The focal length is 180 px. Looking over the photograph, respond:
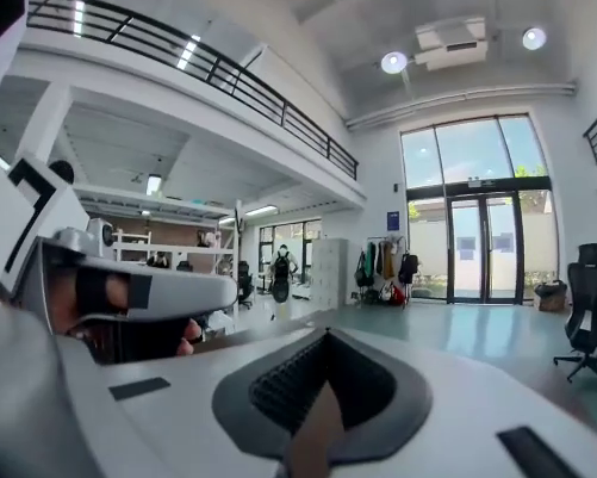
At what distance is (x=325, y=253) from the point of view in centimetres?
467.5

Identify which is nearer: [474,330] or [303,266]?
[474,330]

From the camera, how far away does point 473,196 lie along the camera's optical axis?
2845mm

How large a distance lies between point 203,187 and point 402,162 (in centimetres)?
479.9

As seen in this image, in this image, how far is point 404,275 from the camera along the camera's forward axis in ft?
10.916

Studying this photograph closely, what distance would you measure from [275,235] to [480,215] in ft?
21.271

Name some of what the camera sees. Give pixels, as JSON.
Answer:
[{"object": "black office chair", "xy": [595, 293]}]

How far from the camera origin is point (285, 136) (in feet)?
7.948

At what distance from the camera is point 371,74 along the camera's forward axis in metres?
3.501

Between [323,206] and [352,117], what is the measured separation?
9.134 feet

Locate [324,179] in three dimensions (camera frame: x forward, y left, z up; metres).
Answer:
(3.194, -0.467, 1.106)

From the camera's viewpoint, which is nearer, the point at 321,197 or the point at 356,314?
the point at 356,314

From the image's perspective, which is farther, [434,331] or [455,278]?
[455,278]

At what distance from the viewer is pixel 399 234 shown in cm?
375.5

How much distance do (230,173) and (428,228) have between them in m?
4.491

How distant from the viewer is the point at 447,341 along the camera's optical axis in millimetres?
1683

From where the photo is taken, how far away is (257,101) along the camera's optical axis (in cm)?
240.0

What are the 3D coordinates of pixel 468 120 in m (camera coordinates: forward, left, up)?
(2.758, -4.123, 3.028)
